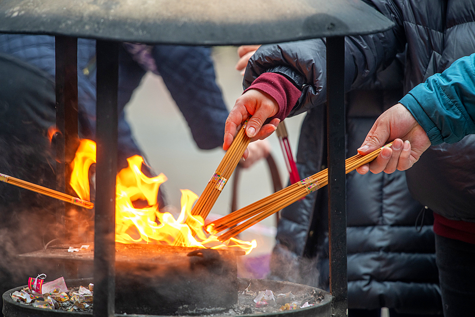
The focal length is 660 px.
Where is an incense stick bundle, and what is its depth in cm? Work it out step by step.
Location: (280, 199)
Edges: (209, 232), (392, 143)
Size in pixels = √((392 − 209)² + (232 − 143)²) = 203 px
Physical size ≈ 30.0 cm
Depth = focal length × physical size ÷ size in pixels = 660 × 30.0 ÷ 203 = 97.5 cm
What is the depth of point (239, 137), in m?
1.028
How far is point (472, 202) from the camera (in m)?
1.042
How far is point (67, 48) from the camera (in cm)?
106.3
